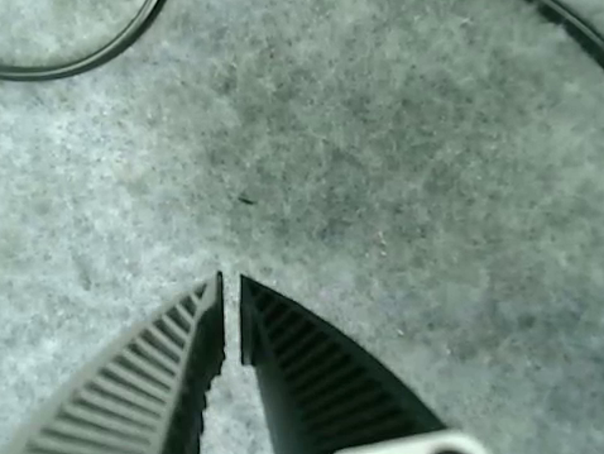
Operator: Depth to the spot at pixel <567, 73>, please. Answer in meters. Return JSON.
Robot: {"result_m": 0.126}
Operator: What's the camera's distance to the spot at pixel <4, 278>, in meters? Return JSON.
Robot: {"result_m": 0.145}
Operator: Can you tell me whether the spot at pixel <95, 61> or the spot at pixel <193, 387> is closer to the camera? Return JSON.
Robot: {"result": "spot at pixel <193, 387>"}
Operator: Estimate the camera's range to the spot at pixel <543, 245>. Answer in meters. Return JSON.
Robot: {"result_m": 0.134}
